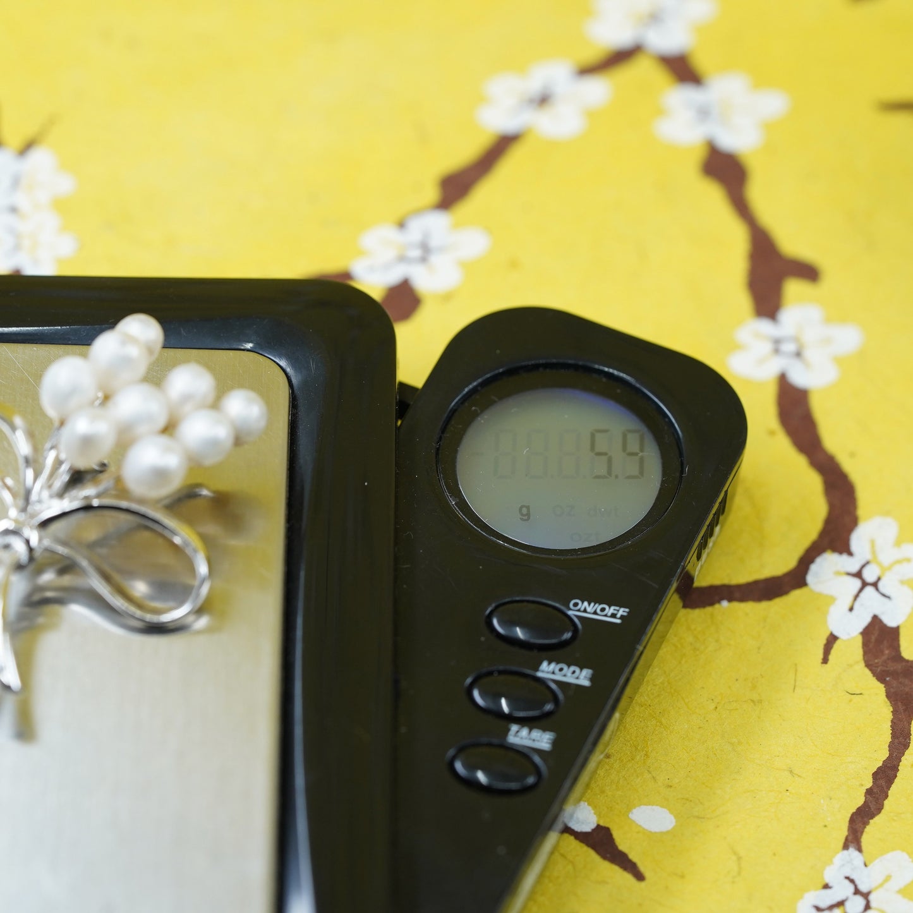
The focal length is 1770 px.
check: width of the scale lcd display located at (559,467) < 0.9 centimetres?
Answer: No
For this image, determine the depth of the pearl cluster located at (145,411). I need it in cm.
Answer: 15.9 centimetres, roughly.
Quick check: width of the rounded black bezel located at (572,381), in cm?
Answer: Around 2.5 centimetres across.
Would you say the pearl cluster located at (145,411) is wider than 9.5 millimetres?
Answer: Yes
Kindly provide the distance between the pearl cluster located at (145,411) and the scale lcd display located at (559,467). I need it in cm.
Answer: That's roughly 4.5 centimetres.
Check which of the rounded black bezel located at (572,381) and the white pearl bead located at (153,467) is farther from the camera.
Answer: The farther one is the rounded black bezel.
